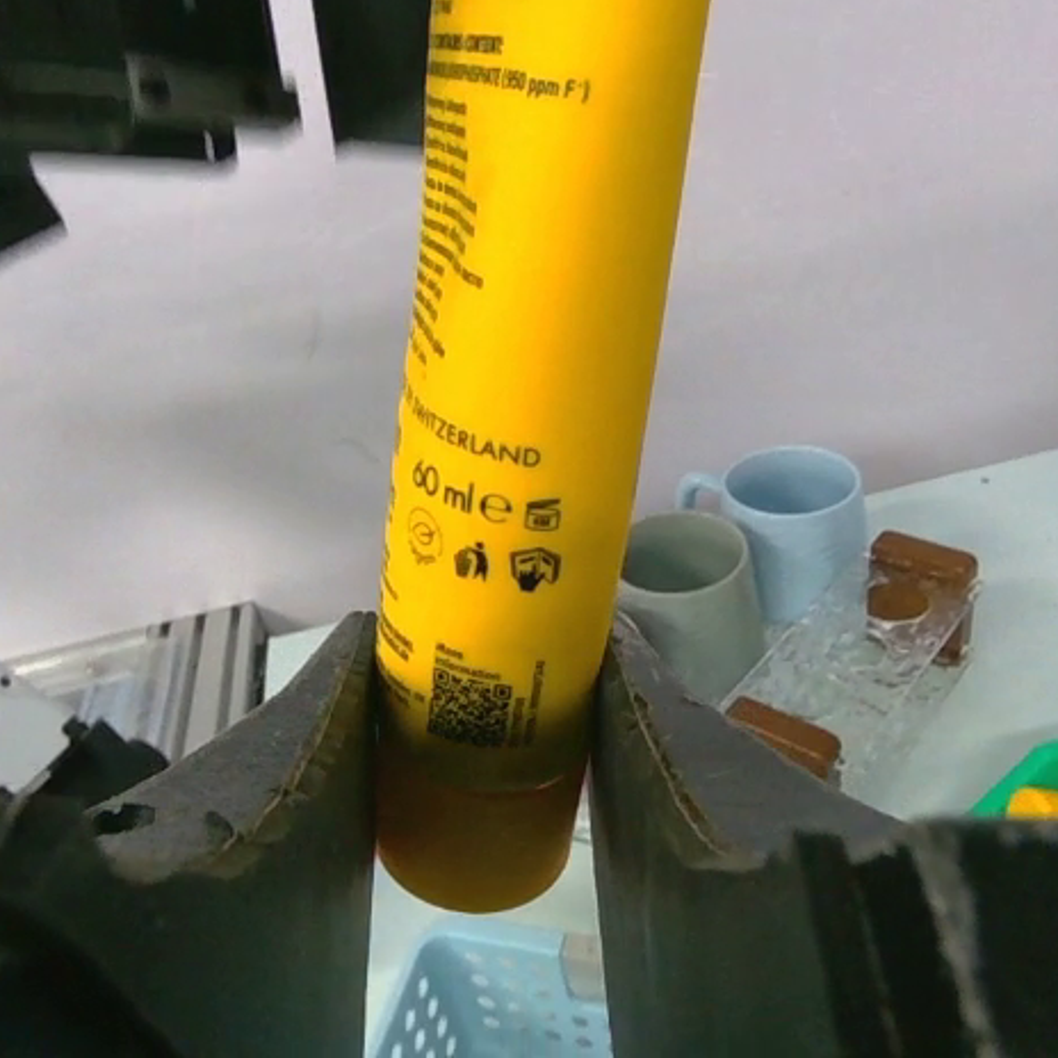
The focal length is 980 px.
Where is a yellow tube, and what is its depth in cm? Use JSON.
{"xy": [564, 44], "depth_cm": 8.5}
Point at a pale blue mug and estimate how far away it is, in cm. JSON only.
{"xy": [785, 489], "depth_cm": 70.4}
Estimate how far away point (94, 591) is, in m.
0.786
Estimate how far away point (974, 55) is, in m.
0.661
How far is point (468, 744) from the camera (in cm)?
11.4
